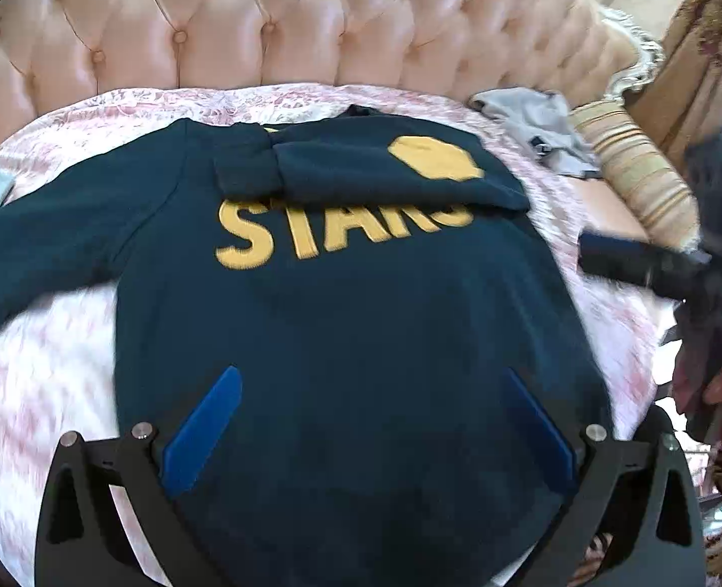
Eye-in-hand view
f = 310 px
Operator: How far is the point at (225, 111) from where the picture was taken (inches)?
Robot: approximately 12.3 in
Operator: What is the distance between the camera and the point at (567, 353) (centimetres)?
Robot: approximately 19.9 cm
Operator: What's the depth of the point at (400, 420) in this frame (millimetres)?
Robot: approximately 160 mm
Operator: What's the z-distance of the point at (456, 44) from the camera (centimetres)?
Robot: approximately 42.7 cm
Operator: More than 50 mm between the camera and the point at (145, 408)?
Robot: yes
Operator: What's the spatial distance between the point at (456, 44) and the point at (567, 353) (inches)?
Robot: approximately 22.4 in
